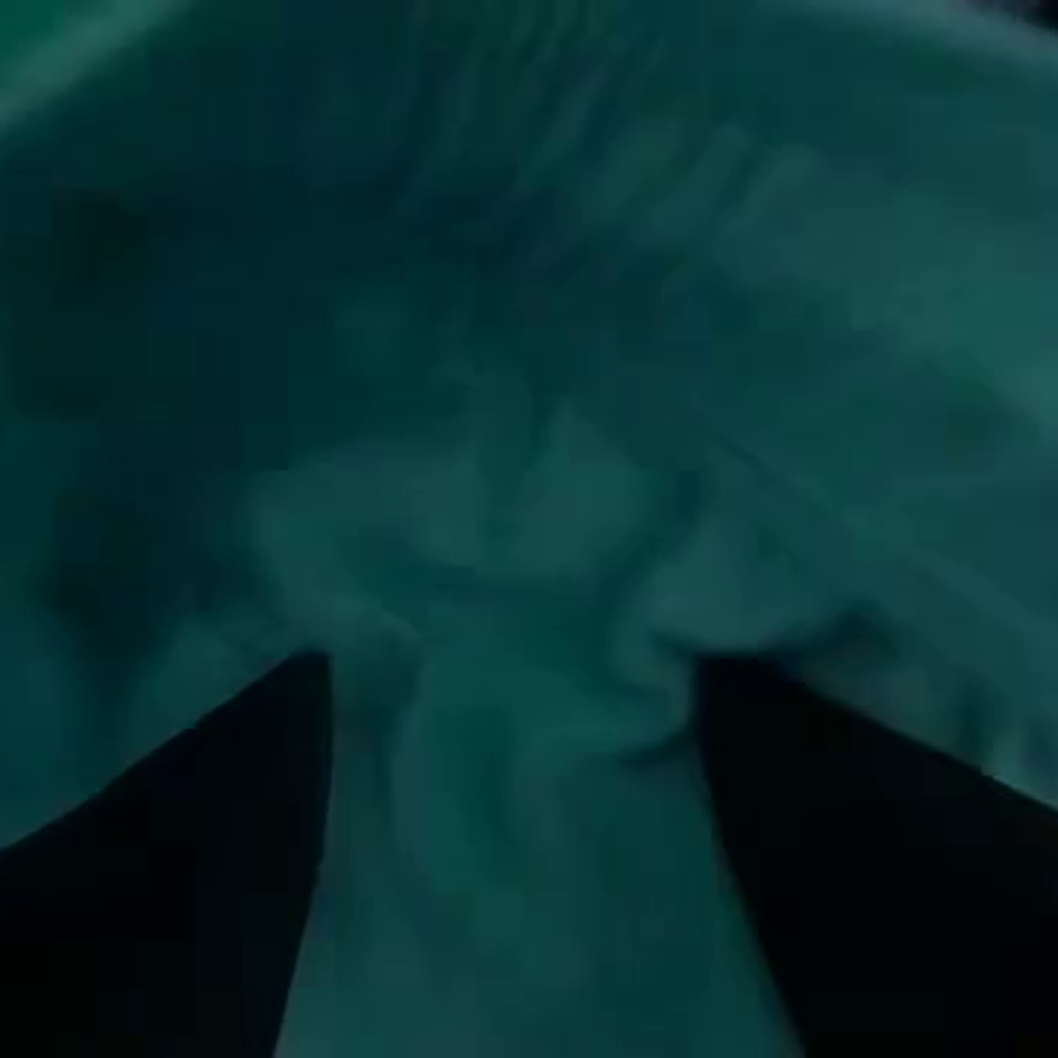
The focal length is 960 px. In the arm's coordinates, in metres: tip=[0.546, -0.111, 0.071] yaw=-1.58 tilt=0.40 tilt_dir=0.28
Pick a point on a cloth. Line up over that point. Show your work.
Cloth: pixel (501, 636)
Where the gripper would land: (529, 685)
Gap right in the picture ≈ -0.004 m
Gap up in the picture ≈ 0.006 m
Picture right, in the arm's axes = (cos(yaw), sin(yaw)) = (cos(-1.58), sin(-1.58)) = (-0.009, -1.000)
Picture up, in the arm's axes = (-sin(yaw), cos(yaw)) = (1.000, -0.009)
Move = gap right × picture right + gap up × picture up = -0.004 × (-0.009, -1.000) + 0.006 × (1.000, -0.009) = (0.006, 0.004) m
Target = tip + move = (0.546, -0.111) + (0.006, 0.004) = (0.552, -0.107) m
Distance to move = √(0.006² + 0.004²) = 0.007 m
Lined up before moving (within 0.02 m)? 0.007 < 0.02, so yes
